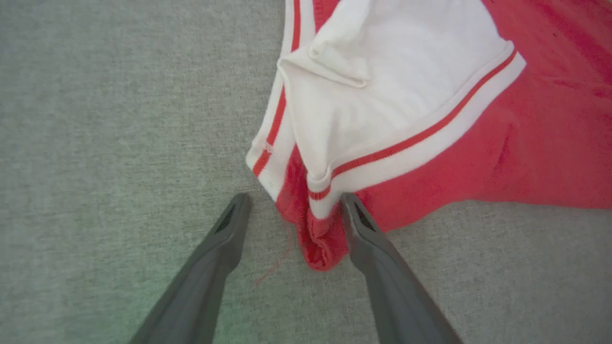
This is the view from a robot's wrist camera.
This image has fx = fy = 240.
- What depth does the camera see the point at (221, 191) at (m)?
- 0.099 m.
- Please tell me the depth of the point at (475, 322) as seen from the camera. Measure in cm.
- 11.8 cm.
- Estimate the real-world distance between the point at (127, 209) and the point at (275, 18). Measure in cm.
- 11.7 cm.
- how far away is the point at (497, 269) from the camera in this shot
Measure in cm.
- 12.5 cm.
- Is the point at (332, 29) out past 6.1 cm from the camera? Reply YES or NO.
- YES.
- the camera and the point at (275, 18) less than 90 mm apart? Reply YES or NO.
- NO.
